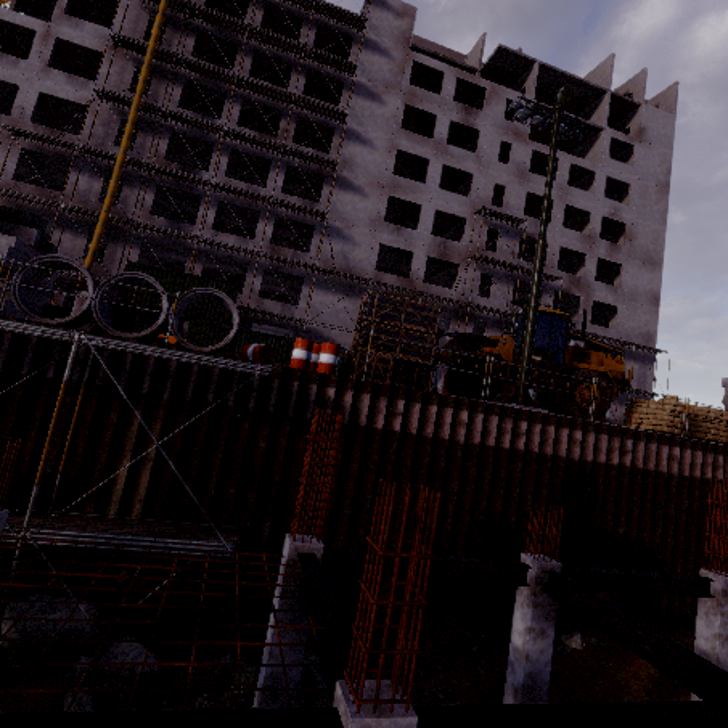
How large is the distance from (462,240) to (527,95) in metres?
15.5

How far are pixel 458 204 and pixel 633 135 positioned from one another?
2151 centimetres

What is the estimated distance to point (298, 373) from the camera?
13.9 m

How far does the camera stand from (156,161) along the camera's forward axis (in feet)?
118

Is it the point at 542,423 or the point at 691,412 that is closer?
the point at 542,423

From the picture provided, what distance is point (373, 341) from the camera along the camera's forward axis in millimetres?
15360

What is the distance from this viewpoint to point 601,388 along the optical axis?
729 inches

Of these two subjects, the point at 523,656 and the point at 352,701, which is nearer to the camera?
the point at 352,701

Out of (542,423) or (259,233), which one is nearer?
(542,423)

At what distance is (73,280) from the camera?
34630 millimetres

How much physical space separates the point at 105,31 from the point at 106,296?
3189cm

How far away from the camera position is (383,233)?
39.5m

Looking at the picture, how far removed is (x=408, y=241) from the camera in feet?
131

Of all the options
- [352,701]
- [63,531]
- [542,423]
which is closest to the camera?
[352,701]

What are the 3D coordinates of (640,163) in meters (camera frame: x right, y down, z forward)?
(26.56, -19.31, 45.75)

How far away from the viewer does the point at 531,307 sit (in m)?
16.5

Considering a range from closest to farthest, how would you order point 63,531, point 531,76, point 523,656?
1. point 523,656
2. point 63,531
3. point 531,76

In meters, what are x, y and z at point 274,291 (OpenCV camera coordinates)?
(-8.23, -6.91, 48.72)

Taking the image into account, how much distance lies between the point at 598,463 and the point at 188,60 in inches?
1420

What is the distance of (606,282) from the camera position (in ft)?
156

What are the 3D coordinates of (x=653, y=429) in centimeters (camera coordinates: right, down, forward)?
(1094, 246, 1866)

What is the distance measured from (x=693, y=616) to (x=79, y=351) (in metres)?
20.1

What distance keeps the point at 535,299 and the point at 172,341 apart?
20.7 m
